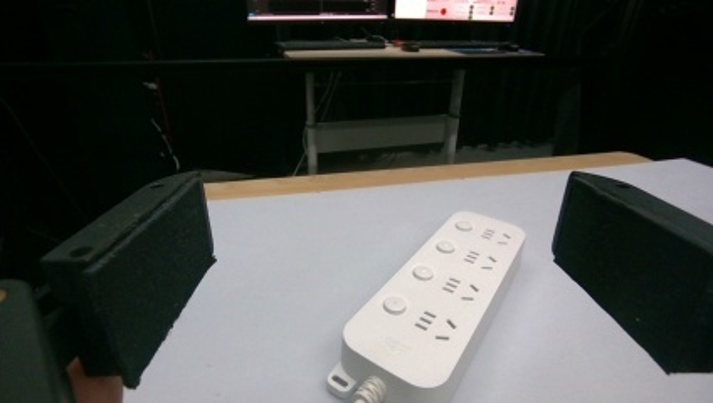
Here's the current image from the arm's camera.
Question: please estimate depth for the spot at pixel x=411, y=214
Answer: about 43.1 cm

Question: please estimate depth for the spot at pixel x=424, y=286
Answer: about 26.6 cm

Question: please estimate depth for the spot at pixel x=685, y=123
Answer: about 131.8 cm

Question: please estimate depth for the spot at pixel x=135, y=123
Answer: about 135.8 cm

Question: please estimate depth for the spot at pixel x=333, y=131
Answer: about 195.7 cm

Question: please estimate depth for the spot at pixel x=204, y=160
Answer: about 206.7 cm

